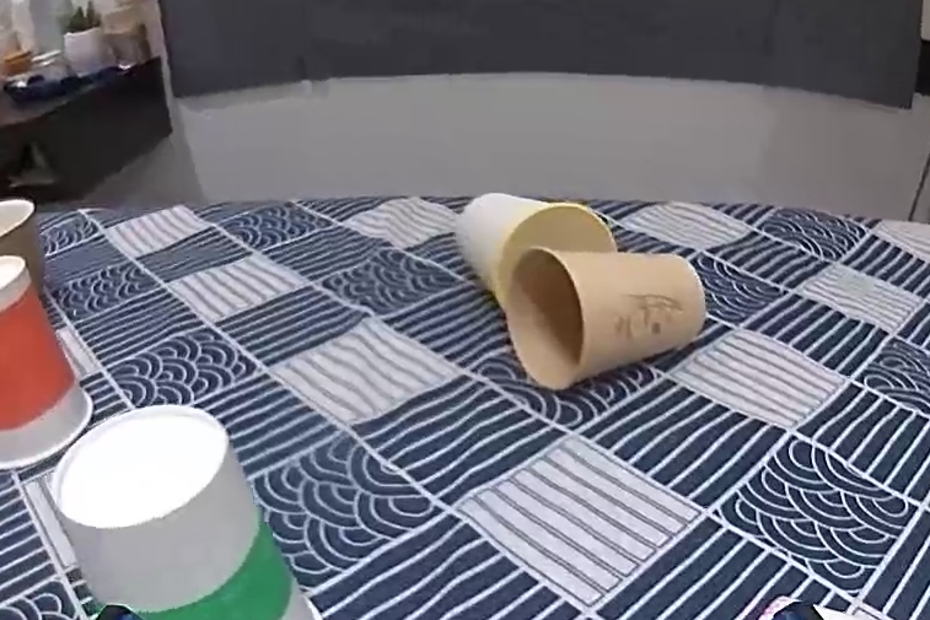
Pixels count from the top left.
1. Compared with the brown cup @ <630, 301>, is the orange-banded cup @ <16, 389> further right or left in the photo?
left
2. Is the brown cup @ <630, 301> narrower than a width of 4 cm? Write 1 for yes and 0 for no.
0
